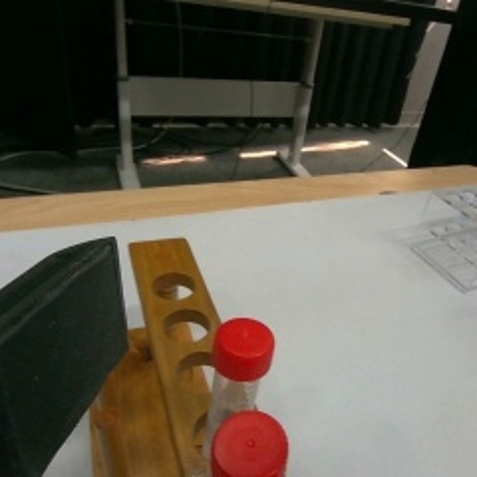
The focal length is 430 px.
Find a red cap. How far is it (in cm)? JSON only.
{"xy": [251, 442], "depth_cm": 11.6}
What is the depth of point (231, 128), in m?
2.352
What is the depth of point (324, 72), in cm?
237.0
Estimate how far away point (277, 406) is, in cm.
27.8
